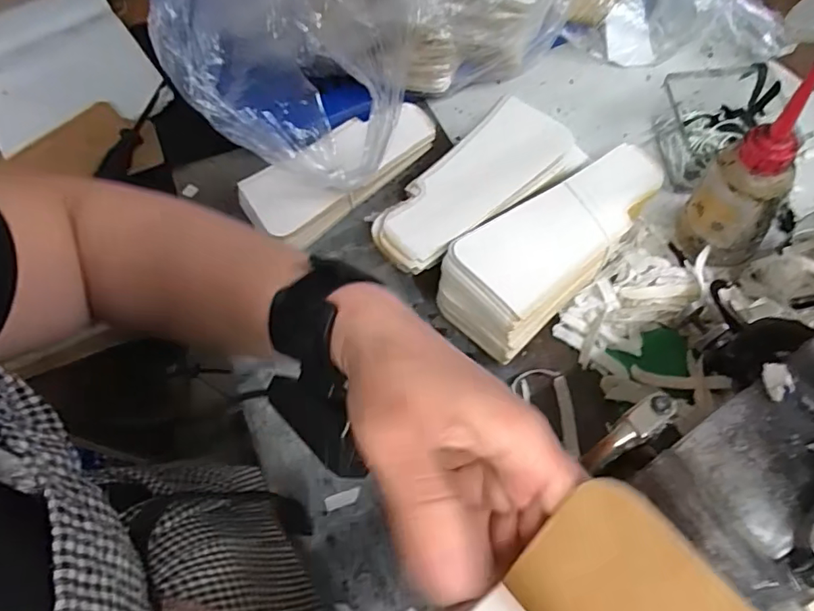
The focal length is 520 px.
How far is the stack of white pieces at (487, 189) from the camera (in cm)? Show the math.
Opposite edges: (396, 266), (556, 119)
Physical size ≈ 17.8 cm
Size in the image = sqrt((556 - 396)^2 + (266 - 119)^2) = 217 px
Distance from the camera = focal length * physical size / size in the image = 520 * 17.8 / 217 = 42.7 cm
